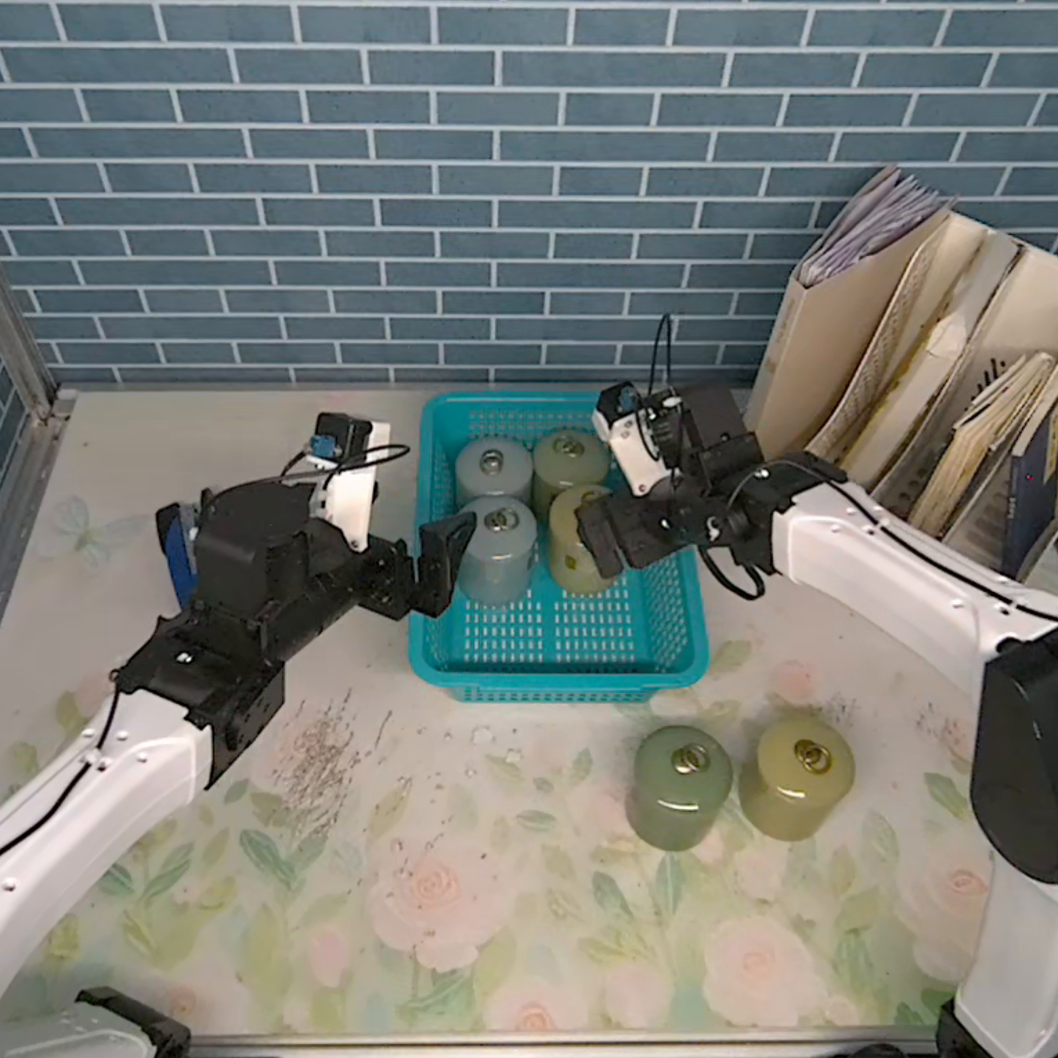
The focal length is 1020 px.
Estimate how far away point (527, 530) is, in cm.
99.1
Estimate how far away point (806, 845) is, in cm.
88.4
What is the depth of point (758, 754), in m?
0.855
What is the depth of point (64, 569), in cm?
107.5
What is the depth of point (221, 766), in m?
0.601
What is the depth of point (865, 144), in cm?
102.6
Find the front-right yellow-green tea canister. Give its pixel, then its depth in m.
(795, 779), 0.839 m
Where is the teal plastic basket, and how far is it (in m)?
(446, 425), 1.087 m
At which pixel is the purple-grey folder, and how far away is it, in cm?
(895, 202), 99.1 cm
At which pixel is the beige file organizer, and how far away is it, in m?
(968, 379), 1.095 m
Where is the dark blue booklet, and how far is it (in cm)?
(1032, 506), 97.8 cm
